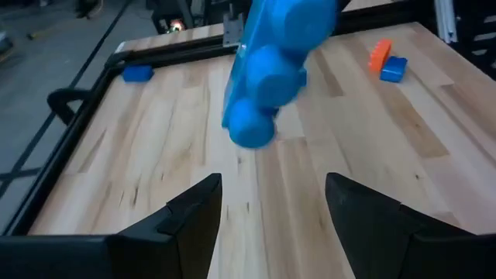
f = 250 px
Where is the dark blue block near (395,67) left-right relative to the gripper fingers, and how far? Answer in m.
0.242 right

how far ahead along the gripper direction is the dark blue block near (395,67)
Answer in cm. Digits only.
35.6

